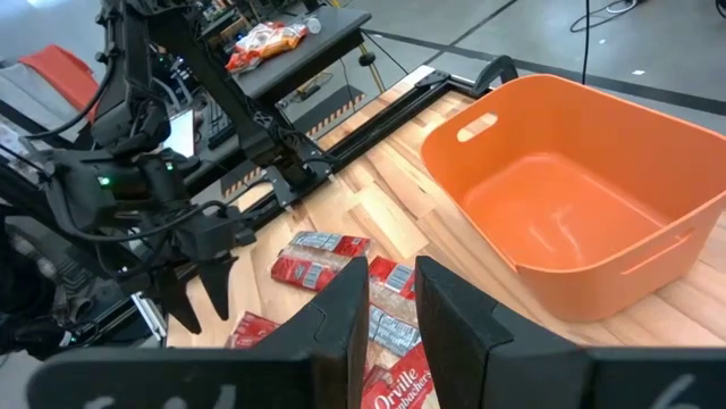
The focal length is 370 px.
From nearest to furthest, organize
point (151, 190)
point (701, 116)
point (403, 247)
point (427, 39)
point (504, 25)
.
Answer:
1. point (151, 190)
2. point (403, 247)
3. point (701, 116)
4. point (504, 25)
5. point (427, 39)

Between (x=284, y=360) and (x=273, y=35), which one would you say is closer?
(x=284, y=360)

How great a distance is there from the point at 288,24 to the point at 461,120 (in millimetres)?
869

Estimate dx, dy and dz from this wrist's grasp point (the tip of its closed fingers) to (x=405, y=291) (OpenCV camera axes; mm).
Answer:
(45, 85, 346)

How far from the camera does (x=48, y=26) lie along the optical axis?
3.869m

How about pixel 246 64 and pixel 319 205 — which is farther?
pixel 246 64

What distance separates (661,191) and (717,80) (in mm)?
1831

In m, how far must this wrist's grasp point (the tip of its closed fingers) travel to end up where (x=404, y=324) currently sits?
0.339

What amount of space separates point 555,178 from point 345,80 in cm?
300.5

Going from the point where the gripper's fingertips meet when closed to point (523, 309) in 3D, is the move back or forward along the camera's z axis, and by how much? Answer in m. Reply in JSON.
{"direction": "forward", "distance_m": 0.275}

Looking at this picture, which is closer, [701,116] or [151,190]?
[151,190]

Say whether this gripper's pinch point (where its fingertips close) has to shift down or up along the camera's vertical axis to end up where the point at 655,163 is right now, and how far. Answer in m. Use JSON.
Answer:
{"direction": "up", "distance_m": 0.060}

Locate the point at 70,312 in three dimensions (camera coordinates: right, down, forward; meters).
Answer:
(-1.079, 0.392, 1.351)

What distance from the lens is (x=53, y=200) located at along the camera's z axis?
33.7cm

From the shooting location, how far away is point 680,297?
325 millimetres

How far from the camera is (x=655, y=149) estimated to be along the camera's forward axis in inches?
13.10

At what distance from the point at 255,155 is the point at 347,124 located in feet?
0.907

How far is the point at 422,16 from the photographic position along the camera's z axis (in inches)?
154.02

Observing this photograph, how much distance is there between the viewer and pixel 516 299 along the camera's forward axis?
39.6 centimetres

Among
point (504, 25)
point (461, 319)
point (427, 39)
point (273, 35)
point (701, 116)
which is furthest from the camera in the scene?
point (427, 39)

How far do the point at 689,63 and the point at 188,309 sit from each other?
2.316 meters

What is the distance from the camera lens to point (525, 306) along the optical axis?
38.6cm

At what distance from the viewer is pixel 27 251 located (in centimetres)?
143.8

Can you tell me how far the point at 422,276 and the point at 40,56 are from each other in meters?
4.878

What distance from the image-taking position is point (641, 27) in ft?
6.745

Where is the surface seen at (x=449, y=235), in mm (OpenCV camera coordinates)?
(122, 39, 503)

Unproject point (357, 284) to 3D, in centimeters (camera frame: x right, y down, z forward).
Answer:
(-0.1, 1.8, 8.5)
